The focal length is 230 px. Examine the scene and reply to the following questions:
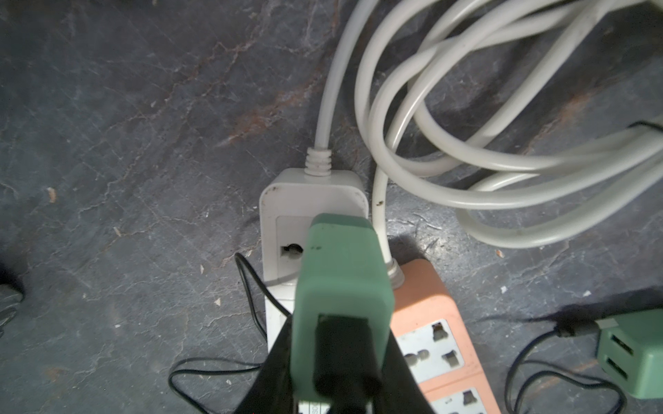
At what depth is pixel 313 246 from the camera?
80 millimetres

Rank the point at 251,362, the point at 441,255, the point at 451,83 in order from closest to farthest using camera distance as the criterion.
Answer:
the point at 451,83
the point at 441,255
the point at 251,362

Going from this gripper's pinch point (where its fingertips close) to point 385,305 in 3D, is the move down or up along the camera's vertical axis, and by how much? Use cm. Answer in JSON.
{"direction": "up", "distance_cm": 2.3}

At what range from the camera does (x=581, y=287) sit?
0.479 ft

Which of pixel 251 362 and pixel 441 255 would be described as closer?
pixel 441 255

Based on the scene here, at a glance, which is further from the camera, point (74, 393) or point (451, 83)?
point (74, 393)

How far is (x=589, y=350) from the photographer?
0.159m

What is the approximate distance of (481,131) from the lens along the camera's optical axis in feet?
0.352

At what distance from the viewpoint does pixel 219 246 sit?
14.2cm

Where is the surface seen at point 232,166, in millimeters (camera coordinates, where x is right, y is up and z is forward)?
(-57, 18, 128)

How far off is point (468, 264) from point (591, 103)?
9.9 centimetres

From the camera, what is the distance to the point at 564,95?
0.115m

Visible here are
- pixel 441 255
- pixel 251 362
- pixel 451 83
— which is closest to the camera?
pixel 451 83

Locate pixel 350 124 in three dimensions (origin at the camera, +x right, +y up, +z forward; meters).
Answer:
(0.008, 0.038, 0.120)

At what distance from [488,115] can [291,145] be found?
10.2cm

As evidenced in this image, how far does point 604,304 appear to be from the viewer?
14.9 centimetres

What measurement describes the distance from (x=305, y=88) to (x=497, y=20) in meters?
0.084

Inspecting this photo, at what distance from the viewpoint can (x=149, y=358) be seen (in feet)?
0.555

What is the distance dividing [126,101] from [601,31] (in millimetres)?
233

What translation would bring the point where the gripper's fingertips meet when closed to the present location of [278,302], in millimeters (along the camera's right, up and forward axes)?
(-28, 2, 22)

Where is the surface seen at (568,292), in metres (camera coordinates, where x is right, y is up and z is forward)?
(0.149, -0.055, 0.147)

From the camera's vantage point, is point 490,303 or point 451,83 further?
point 490,303

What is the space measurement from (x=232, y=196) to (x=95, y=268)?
4.16 inches

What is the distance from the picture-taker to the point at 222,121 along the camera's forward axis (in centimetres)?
12.1

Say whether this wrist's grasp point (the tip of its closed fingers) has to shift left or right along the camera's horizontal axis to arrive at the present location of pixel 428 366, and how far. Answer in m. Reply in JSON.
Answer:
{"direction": "right", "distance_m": 0.050}

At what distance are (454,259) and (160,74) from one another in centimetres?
18.8

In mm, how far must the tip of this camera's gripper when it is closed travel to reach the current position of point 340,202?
51
